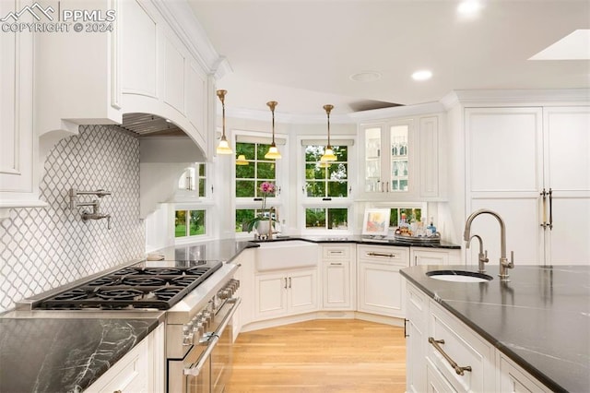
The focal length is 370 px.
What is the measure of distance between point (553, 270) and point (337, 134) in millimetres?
3229

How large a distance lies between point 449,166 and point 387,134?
828 millimetres

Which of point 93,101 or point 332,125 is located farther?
point 332,125

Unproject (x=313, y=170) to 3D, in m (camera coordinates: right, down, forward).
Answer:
(0.26, -0.36, 5.04)

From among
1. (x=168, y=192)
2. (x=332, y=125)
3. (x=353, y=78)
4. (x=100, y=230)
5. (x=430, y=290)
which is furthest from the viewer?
(x=332, y=125)

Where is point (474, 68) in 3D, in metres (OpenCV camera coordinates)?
(1.50, -1.07, 3.09)

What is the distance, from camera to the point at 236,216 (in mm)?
4641

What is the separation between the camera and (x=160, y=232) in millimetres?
3486

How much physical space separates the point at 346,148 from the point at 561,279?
341cm

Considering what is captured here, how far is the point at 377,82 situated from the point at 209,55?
1.60 meters

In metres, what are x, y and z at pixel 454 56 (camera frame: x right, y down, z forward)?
(1.22, -1.07, 2.83)

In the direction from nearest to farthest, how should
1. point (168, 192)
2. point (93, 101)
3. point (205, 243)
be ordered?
point (93, 101)
point (168, 192)
point (205, 243)

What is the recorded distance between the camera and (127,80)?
1.48 meters

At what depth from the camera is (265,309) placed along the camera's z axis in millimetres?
3895

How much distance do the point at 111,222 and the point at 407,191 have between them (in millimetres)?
3191

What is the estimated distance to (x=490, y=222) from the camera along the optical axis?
373cm

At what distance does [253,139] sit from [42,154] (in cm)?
342

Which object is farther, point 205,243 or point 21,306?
point 205,243

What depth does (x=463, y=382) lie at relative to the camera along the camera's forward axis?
4.70 feet

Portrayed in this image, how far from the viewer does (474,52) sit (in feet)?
8.98

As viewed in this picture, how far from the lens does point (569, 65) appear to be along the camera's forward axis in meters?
3.04

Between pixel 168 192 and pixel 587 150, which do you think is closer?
pixel 168 192

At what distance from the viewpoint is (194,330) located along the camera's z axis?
159 cm
